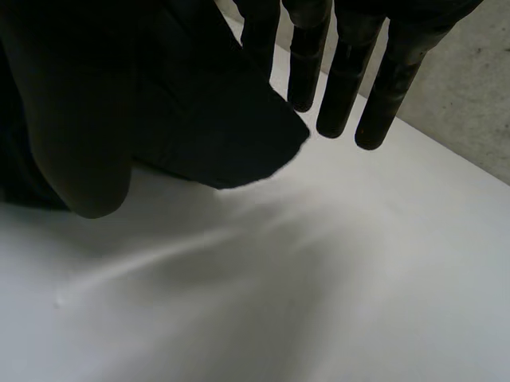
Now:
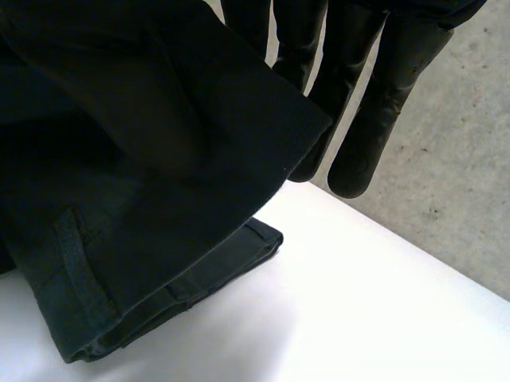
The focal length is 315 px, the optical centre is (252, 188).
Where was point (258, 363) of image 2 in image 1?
[251, 224]
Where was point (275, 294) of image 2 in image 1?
[287, 180]
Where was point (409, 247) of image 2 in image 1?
[471, 168]
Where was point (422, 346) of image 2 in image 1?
[444, 249]
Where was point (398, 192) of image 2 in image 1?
[467, 106]
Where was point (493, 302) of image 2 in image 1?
out of view
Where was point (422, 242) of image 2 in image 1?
[491, 165]
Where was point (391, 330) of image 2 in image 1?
[411, 230]
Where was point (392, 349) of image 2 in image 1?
[404, 244]
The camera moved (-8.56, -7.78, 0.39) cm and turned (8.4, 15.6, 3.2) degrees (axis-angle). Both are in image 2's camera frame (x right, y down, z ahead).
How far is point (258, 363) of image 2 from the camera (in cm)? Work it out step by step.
In image 1: (251, 224)
Lens distortion: small
With the camera's turn undone = (251, 224) rotated by (-8.4, -15.6, -3.2) degrees = (165, 277)
Disparity in x = 165 - 258 = -93 px
Pixels from centre = 165 - 252 = -87 px
Depth = (focal length · move right - pixels from centre · move ahead) / disparity = (315 · (-8.56) - (-87) · 0.39) / (-93) = (-2696.4 - (-33.93)) / (-93) = -2662.47 / (-93) = 28.6 cm
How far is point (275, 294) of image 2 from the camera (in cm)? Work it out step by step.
In image 1: (287, 180)
Lens distortion: small
With the camera's turn undone = (287, 180) rotated by (-8.4, -15.6, -3.2) degrees = (201, 227)
Disparity in x = 201 - 275 = -74 px
Pixels from centre = 201 - 252 = -51 px
Depth = (focal length · move right - pixels from centre · move ahead) / disparity = (315 · (-8.56) - (-51) · 0.39) / (-74) = (-2696.4 - (-19.89)) / (-74) = -2676.51 / (-74) = 36.2 cm
